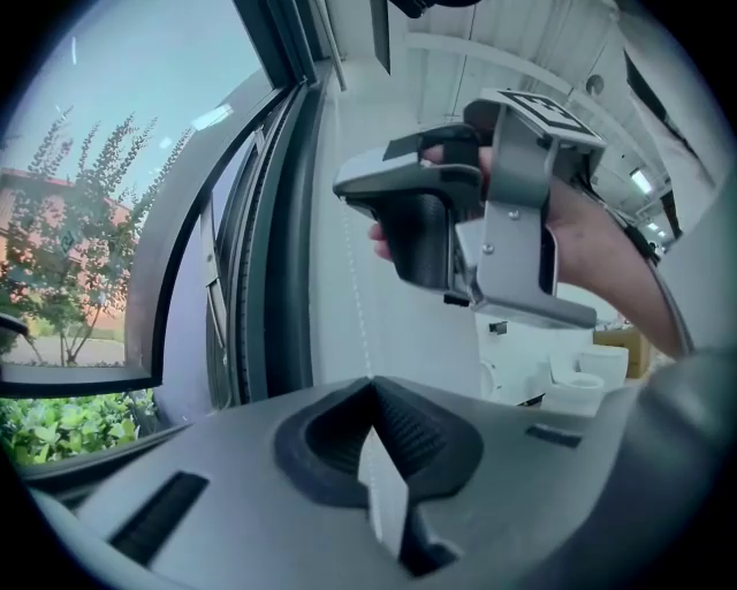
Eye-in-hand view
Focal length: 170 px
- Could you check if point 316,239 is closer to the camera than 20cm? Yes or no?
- No.
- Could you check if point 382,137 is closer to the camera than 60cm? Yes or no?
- Yes.
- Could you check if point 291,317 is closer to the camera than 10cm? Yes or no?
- No.
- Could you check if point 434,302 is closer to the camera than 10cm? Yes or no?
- No.
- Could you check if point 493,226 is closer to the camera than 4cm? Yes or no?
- No.
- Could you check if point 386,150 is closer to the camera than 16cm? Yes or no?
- Yes.
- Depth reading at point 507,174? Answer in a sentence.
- The z-distance from the camera to point 507,174 is 6.9cm.
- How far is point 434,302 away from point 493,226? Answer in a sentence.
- The estimated distance from point 493,226 to point 434,302 is 15.1cm.
